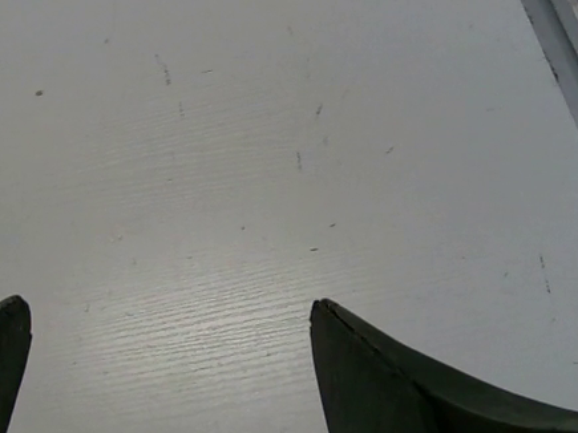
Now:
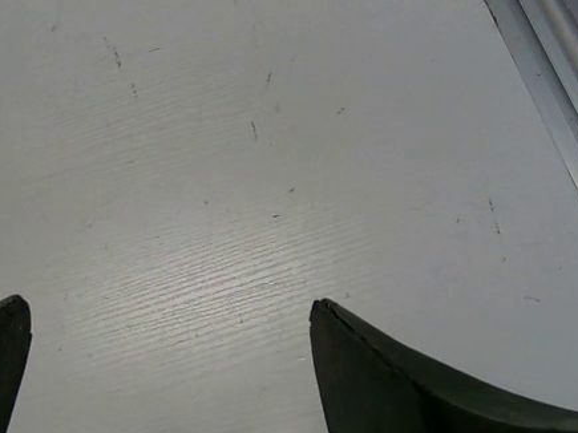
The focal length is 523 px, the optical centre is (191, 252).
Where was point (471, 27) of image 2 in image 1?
[530, 81]
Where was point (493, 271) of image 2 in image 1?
[540, 331]
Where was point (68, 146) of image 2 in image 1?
[107, 157]
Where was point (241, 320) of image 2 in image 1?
[268, 353]
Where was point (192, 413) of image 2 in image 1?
out of view
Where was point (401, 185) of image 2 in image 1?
[448, 231]
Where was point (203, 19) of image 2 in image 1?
[258, 47]
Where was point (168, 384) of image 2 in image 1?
[184, 412]
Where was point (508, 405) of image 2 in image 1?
on the gripper
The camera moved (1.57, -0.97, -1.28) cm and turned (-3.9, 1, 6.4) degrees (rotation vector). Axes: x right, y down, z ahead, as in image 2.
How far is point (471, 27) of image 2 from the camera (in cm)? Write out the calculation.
Match in image 1: (530, 81)
Lens distortion: small
Without the rotation = (530, 81) rotated by (3.9, -1, -6.4) degrees = (503, 6)
Shift in x = 503 − 471 = 32 px
Pixels from centre = 503 − 191 = 312 px
Depth = (focal length × move right − pixels from centre × move ahead) / shift = (523 × 1.57 − 312 × (-1.28)) / 32 = (821.11 − (-399.36)) / 32 = 1220.47 / 32 = 38.1 cm
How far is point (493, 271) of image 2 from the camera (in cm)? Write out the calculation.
Match in image 1: (540, 331)
Lens distortion: small
Without the rotation = (540, 331) rotated by (3.9, -1, -6.4) degrees = (530, 256)
Shift in x = 530 − 493 = 37 px
Pixels from centre = 530 − 191 = 339 px
Depth = (focal length × move right − pixels from centre × move ahead) / shift = (523 × 1.57 − 339 × (-1.28)) / 37 = (821.11 − (-433.92)) / 37 = 1255.03 / 37 = 33.9 cm
